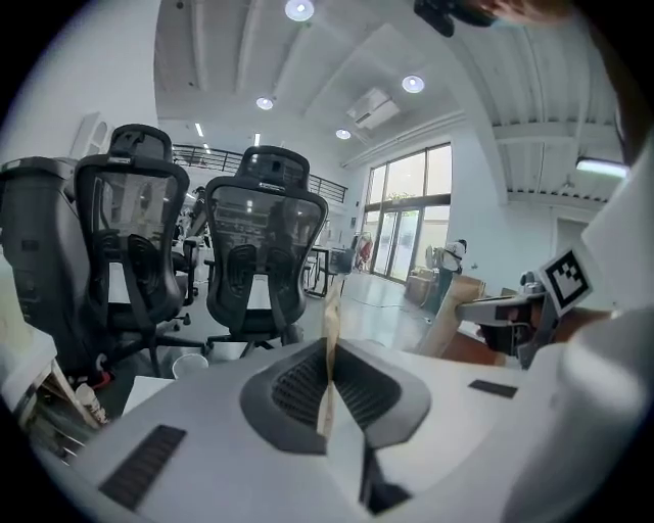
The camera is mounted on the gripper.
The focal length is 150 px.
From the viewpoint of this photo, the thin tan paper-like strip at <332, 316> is 0.11 metres away.
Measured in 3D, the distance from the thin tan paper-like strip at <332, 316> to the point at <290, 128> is 6.66 metres.
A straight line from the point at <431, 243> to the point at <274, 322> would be 4.51 metres long.
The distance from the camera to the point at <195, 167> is 3.67 metres.
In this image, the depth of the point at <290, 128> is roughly 4.43 metres.
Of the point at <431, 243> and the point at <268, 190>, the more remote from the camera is the point at <431, 243>.
